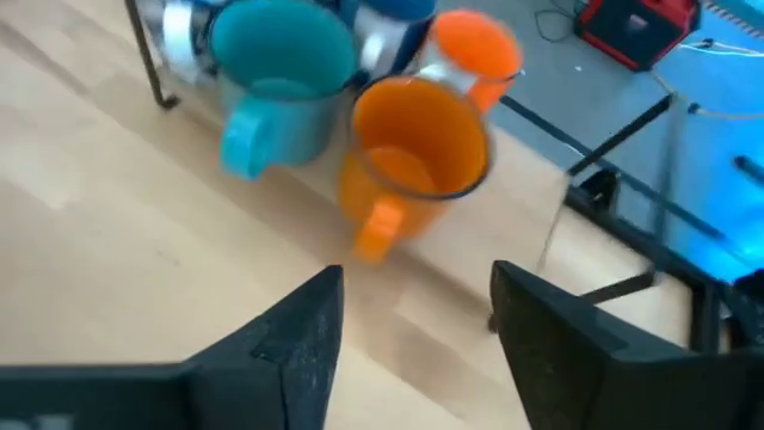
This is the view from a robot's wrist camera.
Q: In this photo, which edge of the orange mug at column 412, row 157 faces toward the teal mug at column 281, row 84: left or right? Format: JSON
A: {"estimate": "left"}
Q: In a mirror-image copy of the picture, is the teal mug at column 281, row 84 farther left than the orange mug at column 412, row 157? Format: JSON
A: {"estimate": "no"}
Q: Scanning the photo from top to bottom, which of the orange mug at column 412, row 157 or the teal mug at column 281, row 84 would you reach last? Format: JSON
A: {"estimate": "the orange mug"}
